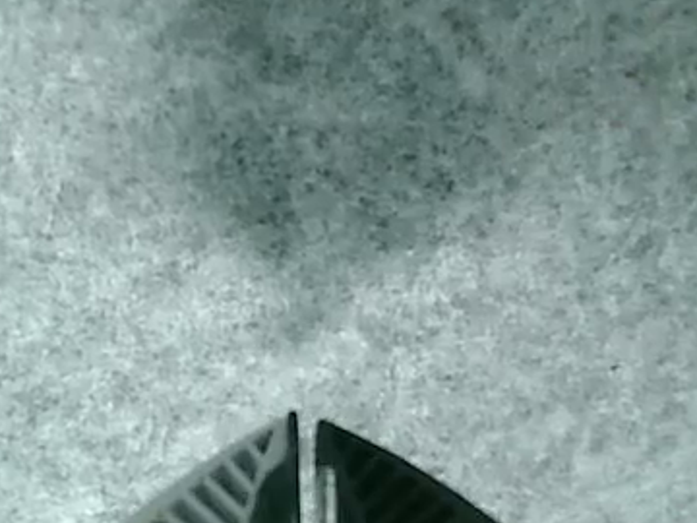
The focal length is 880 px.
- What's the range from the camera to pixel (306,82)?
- It's roughly 14.6 cm from the lens.
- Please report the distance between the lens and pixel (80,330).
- The depth is 16.1 cm.
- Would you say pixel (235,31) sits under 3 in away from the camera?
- no
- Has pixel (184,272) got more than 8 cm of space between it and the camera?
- yes
